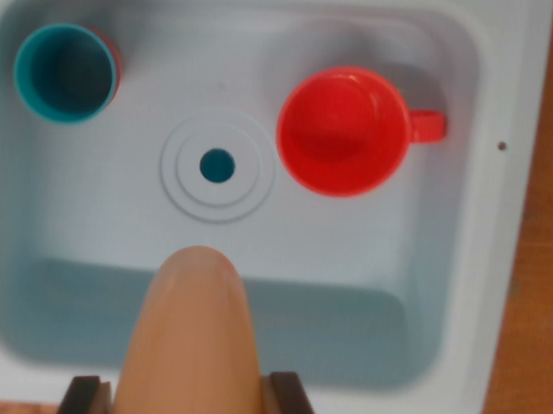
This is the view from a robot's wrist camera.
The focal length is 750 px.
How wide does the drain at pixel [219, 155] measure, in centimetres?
Approximately 5.7 centimetres
